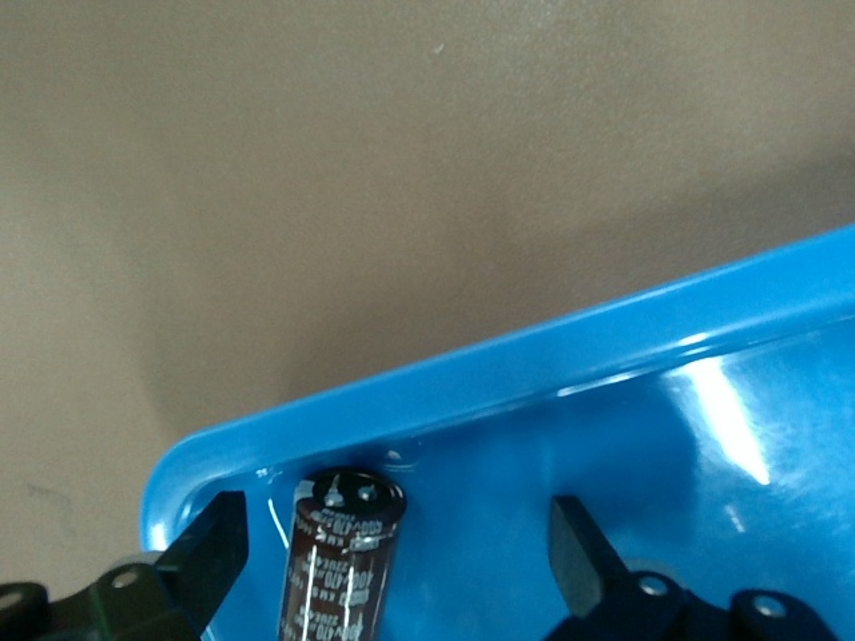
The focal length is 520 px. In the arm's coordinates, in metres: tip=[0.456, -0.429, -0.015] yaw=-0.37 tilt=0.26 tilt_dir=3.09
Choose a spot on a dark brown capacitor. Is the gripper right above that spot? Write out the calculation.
Dark brown capacitor: at (341, 562)
Spot straight below the gripper: (399, 521)
Offset right in the picture ≈ -0.003 m
Offset up in the picture ≈ 0.010 m (measured in the arm's xy plane; from this camera angle, the point appears below the landing spot)
Picture right, in the arm's axes = (cos(yaw), sin(yaw)) = (cos(-0.37), sin(-0.37)) = (0.932, -0.362)
Picture up, in the arm's axes = (-sin(yaw), cos(yaw)) = (0.362, 0.932)
Move = offset right × picture right + offset up × picture up = -0.003 × (0.932, -0.362) + 0.010 × (0.362, 0.932) = (0.001, 0.010) m
Target = tip + move = (0.456, -0.429) + (0.001, 0.010) = (0.457, -0.419) m
Length of the move = √(0.001² + 0.010²) = 0.010 m
Lined up (within 0.02 m)? 0.010 < 0.02, so yes
